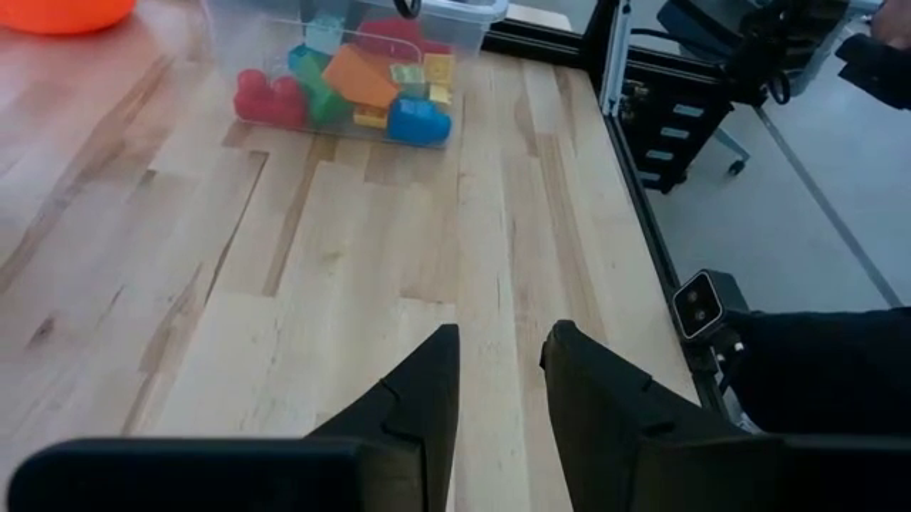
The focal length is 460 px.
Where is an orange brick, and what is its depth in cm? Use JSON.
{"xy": [356, 77], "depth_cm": 40.9}
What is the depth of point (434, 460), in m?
0.070
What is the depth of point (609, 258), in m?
0.423
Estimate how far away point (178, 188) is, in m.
0.373
